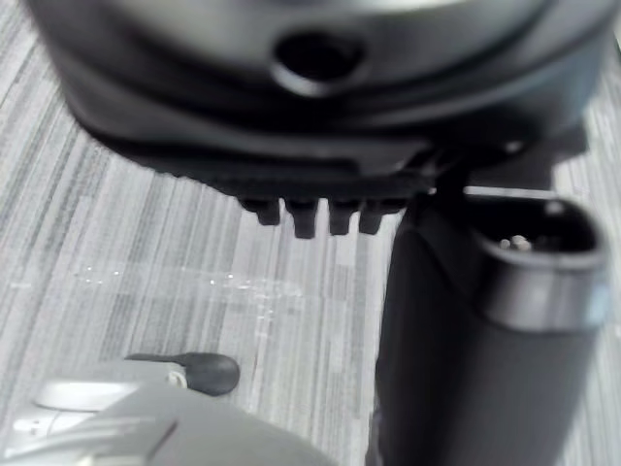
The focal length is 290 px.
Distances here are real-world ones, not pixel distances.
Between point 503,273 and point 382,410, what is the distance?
0.04 metres

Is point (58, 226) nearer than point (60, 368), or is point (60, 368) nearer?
point (60, 368)

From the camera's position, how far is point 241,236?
1.966 ft

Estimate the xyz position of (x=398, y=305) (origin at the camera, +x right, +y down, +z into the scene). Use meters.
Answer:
(0.016, 0.012, 0.063)

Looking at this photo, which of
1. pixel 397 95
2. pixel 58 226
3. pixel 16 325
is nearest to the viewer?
pixel 397 95

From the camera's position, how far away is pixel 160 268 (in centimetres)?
54.1

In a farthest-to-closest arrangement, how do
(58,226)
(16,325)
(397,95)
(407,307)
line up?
(58,226) → (16,325) → (407,307) → (397,95)

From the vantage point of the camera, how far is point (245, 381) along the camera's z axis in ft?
1.79

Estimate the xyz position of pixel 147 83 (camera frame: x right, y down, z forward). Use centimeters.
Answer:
(-2.4, -2.3, 3.9)

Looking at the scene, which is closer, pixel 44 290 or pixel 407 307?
pixel 407 307

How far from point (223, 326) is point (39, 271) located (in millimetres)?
317

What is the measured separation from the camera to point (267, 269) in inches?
23.75

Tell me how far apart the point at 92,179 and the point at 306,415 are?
1.993ft

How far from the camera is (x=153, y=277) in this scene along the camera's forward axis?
1.754 ft

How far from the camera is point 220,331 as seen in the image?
55.1cm

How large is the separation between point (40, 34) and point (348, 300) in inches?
25.11

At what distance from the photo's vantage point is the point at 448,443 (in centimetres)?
5.5

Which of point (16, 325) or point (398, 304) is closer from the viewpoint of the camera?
point (398, 304)

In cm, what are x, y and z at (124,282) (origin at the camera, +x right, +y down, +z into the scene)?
(-35.8, 5.5, 51.9)

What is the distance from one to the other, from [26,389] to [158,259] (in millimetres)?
276

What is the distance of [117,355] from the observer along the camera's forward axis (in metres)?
0.50

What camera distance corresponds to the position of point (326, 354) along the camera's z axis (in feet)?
2.00

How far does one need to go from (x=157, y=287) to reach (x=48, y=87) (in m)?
0.46
